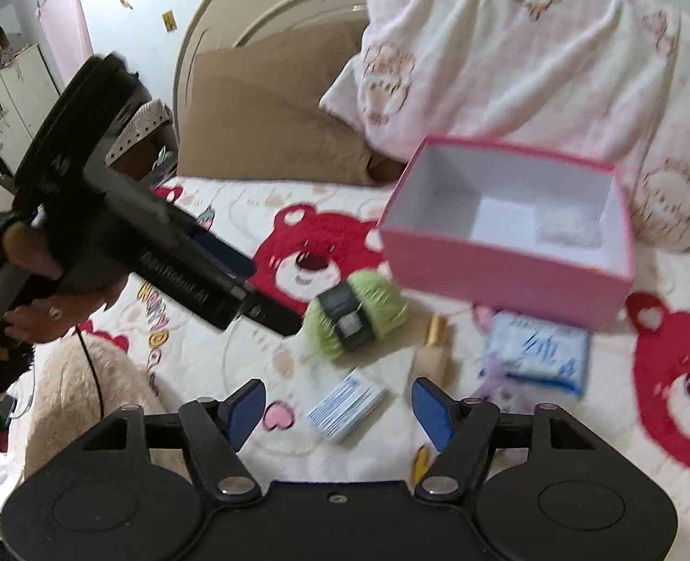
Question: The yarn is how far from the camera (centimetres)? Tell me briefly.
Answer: That's 37.4 cm.

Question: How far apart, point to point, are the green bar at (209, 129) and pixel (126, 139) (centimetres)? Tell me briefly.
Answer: I can't spot any green bar.

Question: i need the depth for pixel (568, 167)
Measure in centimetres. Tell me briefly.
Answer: Close to 38.5 cm.

